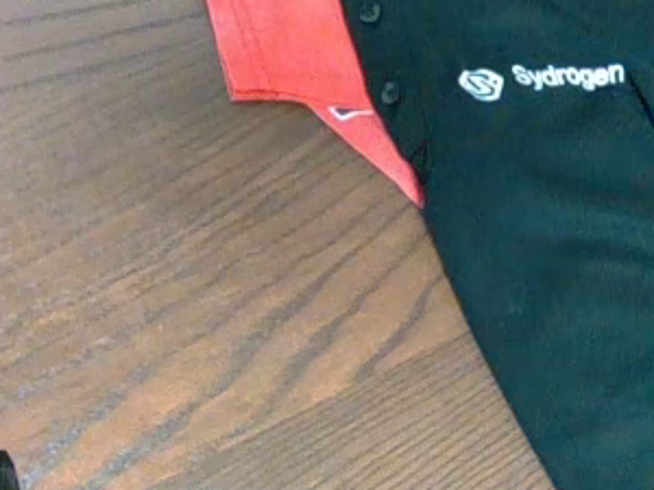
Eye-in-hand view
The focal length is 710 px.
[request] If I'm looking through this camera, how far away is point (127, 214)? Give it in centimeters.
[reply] 33.0 cm from the camera.
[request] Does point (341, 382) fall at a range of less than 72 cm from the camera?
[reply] yes
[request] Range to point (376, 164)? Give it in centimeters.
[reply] The camera is 34.7 cm from point (376, 164).
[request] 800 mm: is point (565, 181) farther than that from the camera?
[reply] no
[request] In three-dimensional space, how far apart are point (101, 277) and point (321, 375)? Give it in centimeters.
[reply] About 10.8 cm.
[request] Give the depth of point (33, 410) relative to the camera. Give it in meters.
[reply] Around 0.301 m.
